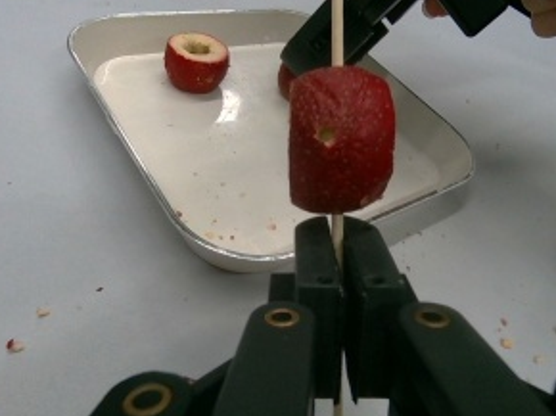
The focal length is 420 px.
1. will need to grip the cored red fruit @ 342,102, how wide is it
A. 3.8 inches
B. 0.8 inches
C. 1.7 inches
B. 0.8 inches
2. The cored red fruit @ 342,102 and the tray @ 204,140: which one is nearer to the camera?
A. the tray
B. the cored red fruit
B. the cored red fruit
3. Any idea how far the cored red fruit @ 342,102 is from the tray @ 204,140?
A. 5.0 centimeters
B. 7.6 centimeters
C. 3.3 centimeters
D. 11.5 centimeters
D. 11.5 centimeters
